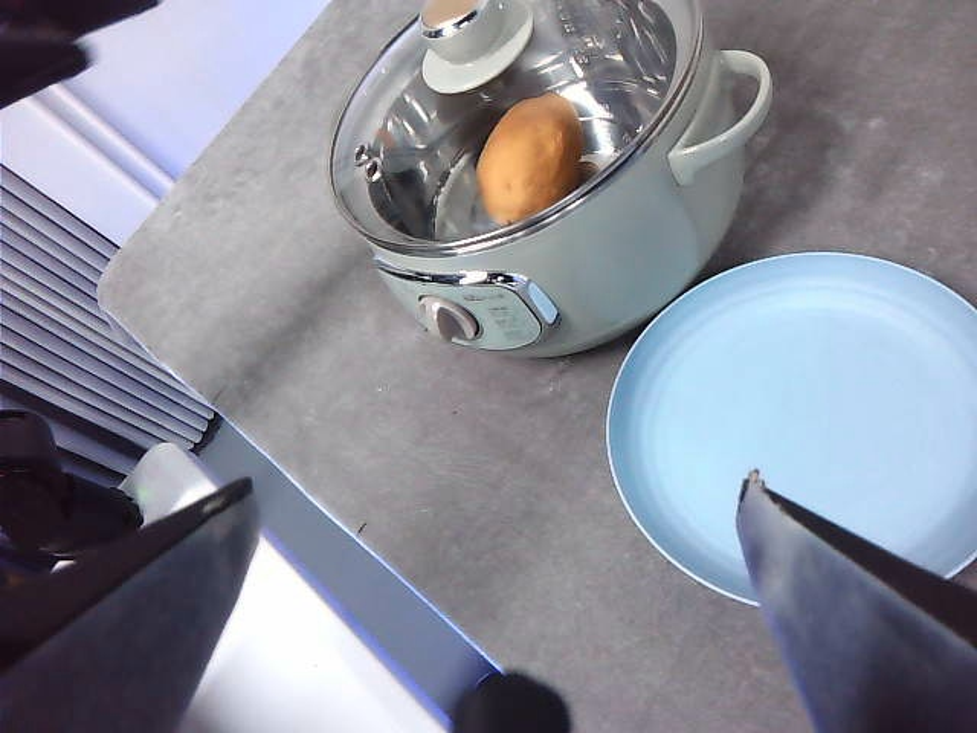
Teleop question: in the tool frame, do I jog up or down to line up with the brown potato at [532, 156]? Up
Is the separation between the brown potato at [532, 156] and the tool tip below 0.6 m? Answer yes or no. Yes
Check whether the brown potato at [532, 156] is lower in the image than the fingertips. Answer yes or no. No
